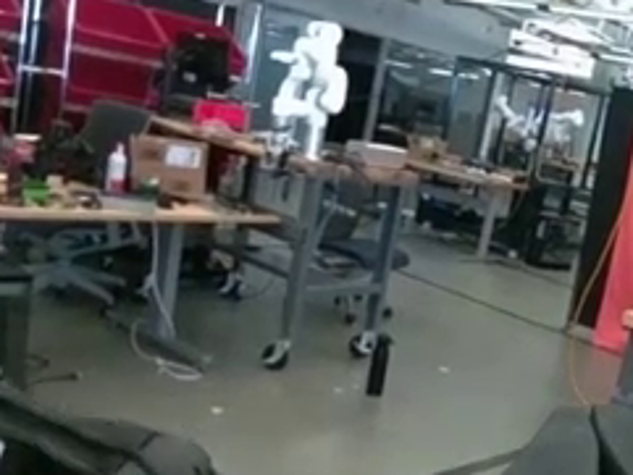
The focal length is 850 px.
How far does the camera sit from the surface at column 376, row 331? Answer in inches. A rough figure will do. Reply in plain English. The distance between the lens and the surface at column 376, row 331 is 160 in.
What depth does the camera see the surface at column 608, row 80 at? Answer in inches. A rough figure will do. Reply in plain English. From the lens, the surface at column 608, row 80 is about 215 in away.
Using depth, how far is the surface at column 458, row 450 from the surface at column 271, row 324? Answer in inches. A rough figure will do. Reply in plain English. The distance from the surface at column 458, row 450 to the surface at column 271, row 324 is 58 in.
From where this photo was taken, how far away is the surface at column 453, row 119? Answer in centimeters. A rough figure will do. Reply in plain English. The distance between the lens and the surface at column 453, row 119 is 563 cm.
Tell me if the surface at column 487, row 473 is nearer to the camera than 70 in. No
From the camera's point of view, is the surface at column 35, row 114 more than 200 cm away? Yes
